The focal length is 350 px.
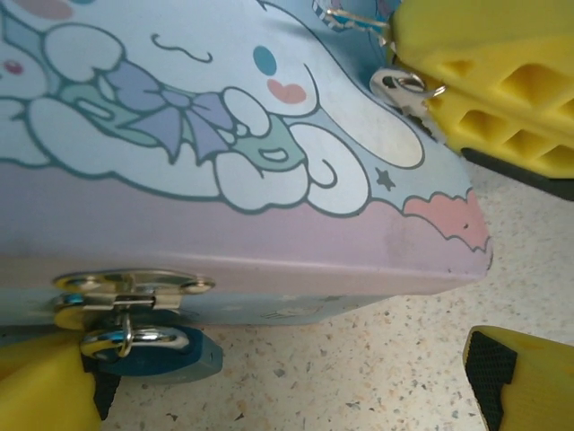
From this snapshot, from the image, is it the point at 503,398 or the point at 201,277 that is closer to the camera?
the point at 201,277

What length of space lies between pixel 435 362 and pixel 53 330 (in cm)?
15.8

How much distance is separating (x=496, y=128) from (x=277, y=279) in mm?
69

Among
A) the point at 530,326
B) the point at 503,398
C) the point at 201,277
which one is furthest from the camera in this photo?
the point at 530,326

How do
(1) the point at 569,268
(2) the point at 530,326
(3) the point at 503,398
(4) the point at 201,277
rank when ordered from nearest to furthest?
(4) the point at 201,277 → (3) the point at 503,398 → (2) the point at 530,326 → (1) the point at 569,268

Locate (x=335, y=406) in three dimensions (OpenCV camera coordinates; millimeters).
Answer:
(18, 72, 131)

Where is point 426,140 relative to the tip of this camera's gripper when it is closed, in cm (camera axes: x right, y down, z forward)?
(3.7, -5.5, 0.2)

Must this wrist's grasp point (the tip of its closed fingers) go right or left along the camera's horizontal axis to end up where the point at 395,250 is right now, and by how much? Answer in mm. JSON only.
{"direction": "right", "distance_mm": 21}

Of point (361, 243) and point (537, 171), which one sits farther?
point (537, 171)

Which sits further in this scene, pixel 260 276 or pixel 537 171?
pixel 537 171

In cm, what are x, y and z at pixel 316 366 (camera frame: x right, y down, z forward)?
(1.1, 5.8, 13.4)

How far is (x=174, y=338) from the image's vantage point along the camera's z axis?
79 mm

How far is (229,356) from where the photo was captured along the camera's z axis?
11.9 centimetres

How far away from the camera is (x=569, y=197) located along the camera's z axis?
99 millimetres

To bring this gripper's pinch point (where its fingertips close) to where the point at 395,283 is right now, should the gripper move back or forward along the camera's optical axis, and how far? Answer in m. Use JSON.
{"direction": "back", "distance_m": 0.017}

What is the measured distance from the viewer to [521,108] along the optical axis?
0.076 m

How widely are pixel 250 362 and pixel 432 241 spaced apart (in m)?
0.077

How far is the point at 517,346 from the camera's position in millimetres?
76

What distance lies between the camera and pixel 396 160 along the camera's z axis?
0.276ft

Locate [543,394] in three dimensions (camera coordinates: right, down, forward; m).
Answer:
(0.049, 0.034, 0.066)

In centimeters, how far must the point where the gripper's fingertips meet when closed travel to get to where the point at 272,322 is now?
3.4

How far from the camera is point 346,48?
93 mm

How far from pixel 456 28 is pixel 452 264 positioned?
51 mm

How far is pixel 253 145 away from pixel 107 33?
3.0cm

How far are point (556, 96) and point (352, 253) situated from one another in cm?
5.4

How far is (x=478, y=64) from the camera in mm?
71

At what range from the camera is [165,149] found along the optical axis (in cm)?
5.3
